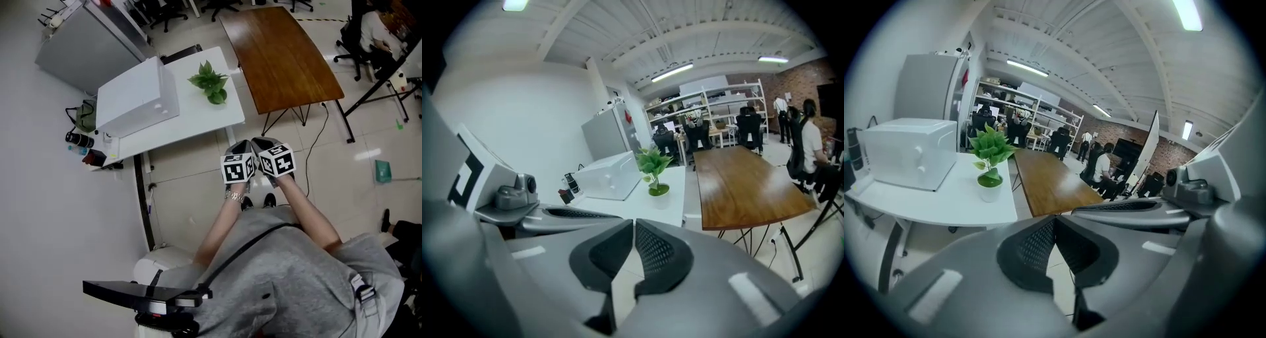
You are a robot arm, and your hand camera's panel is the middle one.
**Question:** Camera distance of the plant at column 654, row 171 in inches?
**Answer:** The distance between the lens and the plant at column 654, row 171 is 15.3 inches.

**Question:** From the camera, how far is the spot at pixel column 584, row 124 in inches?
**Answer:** Relative to the camera, the spot at pixel column 584, row 124 sits at a depth of 43.2 inches.

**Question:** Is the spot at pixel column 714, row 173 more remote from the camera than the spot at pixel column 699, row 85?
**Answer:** no

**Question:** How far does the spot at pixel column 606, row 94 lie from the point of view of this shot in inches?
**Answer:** The distance from the camera to the spot at pixel column 606, row 94 is 54.8 inches.

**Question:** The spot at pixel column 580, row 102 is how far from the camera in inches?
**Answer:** The spot at pixel column 580, row 102 appears at a camera distance of 45.8 inches.

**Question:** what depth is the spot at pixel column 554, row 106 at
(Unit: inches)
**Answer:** Along the camera's viewing axis, the spot at pixel column 554, row 106 is 34.3 inches out.

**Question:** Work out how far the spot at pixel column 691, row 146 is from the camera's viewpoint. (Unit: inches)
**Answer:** Along the camera's viewing axis, the spot at pixel column 691, row 146 is 77.8 inches out.

